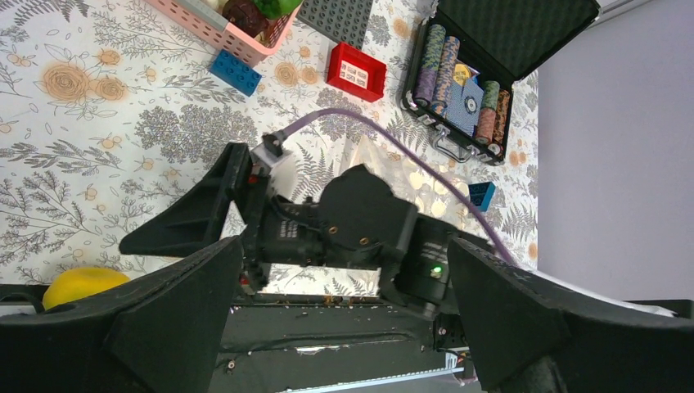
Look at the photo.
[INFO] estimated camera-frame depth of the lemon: 33.9cm.
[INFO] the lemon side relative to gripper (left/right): Left.
